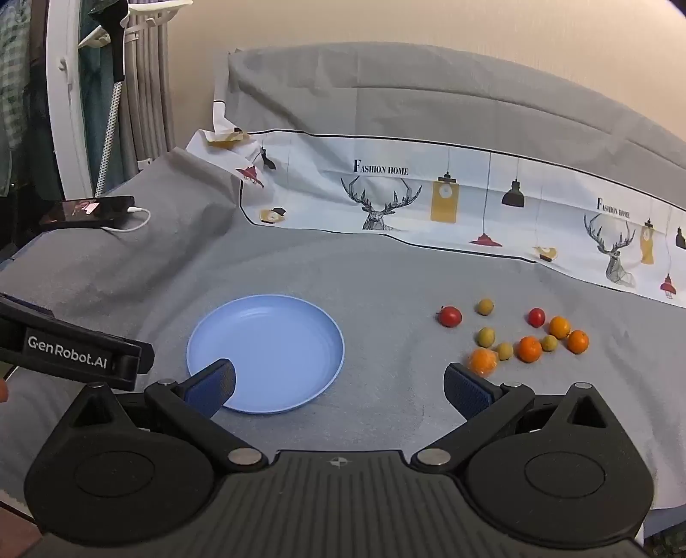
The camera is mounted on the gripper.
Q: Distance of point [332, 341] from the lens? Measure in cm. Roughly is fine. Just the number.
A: 41
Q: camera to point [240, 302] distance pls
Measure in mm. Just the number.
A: 444
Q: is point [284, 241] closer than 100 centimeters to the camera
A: yes
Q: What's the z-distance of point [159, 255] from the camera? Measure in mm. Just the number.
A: 437
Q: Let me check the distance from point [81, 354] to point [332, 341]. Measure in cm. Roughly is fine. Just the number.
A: 33
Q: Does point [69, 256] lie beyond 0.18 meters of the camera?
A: yes
